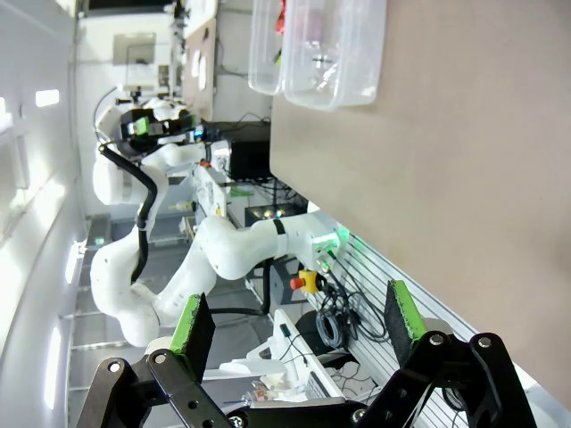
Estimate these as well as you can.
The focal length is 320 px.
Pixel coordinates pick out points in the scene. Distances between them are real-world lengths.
Input: How far is the point at (x=78, y=304) located from the point at (x=50, y=349)?
Output: Roughly 109 cm.
Input: Could you estimate how far the point at (x=372, y=79) is from the camera?
Output: The point at (x=372, y=79) sits about 53 cm away.
Input: what's the gap in depth from the point at (x=537, y=45) to the point at (x=78, y=304)
Output: Something like 357 cm.
Input: What's the camera's distance to the point at (x=234, y=65)?
Output: 258 cm from the camera.
Input: Is it the case that the point at (x=50, y=349) is closer to the camera than the point at (x=282, y=152)?
Output: no
Input: Where along the depth axis is the point at (x=243, y=89), counting from the camera?
Output: I'd say 287 cm.
